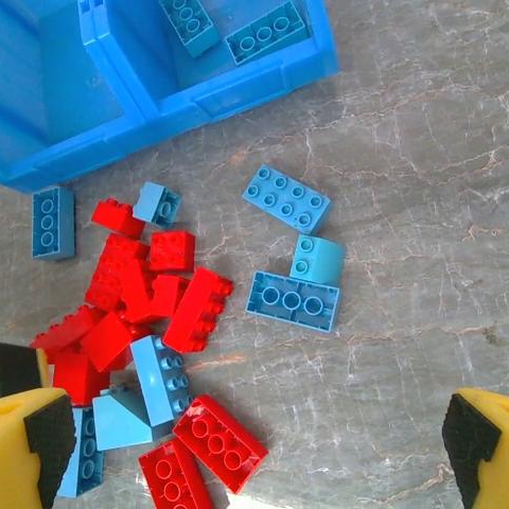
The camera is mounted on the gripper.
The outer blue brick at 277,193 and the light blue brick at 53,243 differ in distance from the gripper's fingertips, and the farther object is the light blue brick.
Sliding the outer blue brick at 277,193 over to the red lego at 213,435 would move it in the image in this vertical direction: down.
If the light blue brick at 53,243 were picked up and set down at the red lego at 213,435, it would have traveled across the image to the right.
